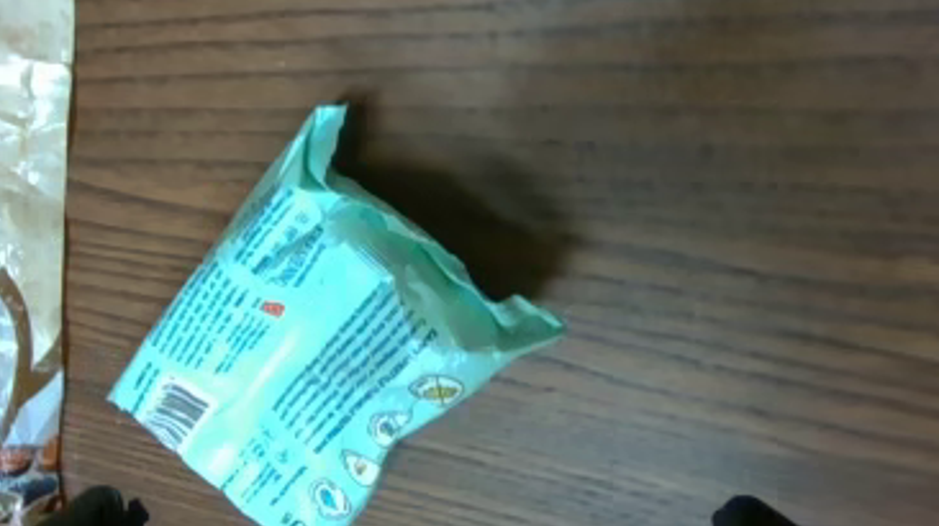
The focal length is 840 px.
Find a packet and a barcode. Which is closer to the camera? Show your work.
Packet: pixel (332, 334), depth: about 19.6 cm
Barcode: pixel (183, 404), depth: about 23.0 cm
Comparison: 19.6 < 23.0
Answer: packet
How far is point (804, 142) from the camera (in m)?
0.172
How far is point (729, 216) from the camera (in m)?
0.183
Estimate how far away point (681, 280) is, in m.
0.192
